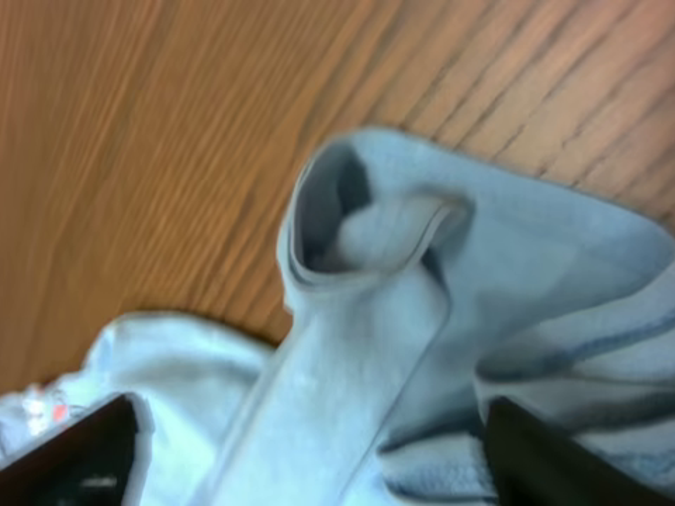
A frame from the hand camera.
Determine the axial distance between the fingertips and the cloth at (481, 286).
5 cm.
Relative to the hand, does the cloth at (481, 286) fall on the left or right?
Right.
